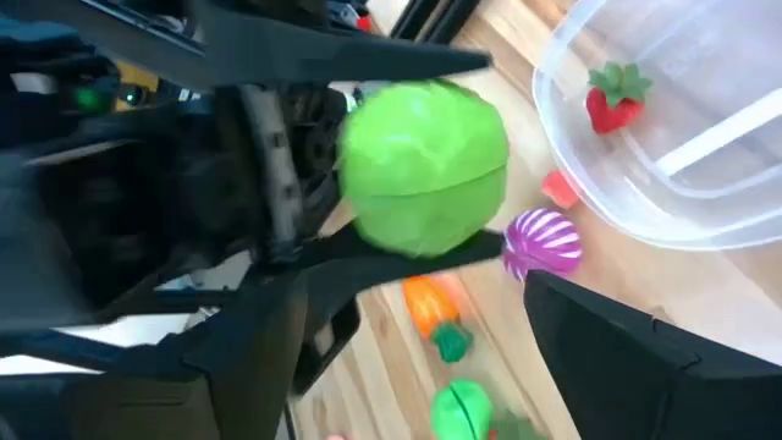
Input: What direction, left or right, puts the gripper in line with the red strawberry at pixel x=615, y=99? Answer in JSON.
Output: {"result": "right"}
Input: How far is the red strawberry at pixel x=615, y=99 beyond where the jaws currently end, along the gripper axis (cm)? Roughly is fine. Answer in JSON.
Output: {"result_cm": 15}
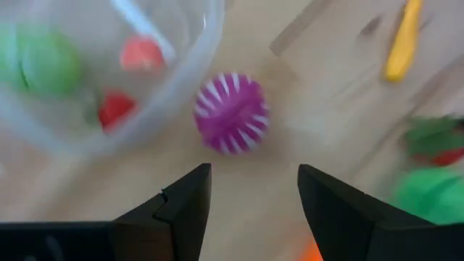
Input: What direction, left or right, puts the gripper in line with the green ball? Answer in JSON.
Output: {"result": "left"}
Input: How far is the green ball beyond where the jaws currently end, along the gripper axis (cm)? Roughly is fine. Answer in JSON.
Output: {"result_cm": 7}
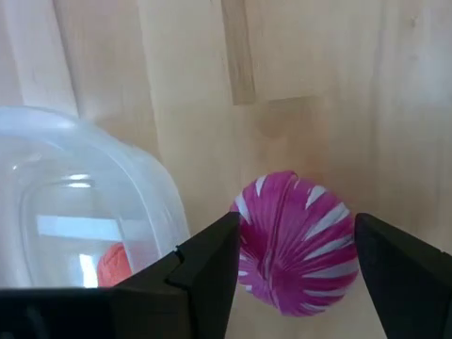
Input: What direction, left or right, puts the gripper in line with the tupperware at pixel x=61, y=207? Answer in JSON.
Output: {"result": "left"}
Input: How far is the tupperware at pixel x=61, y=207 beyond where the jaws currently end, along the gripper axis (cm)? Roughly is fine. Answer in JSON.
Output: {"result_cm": 6}
